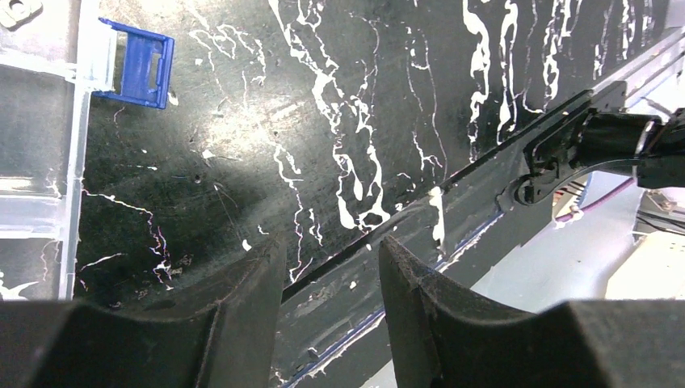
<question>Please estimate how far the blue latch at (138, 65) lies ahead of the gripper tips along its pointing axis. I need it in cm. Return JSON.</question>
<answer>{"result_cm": 3.4}</answer>
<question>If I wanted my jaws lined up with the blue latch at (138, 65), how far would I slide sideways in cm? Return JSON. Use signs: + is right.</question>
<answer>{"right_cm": -6.9}</answer>
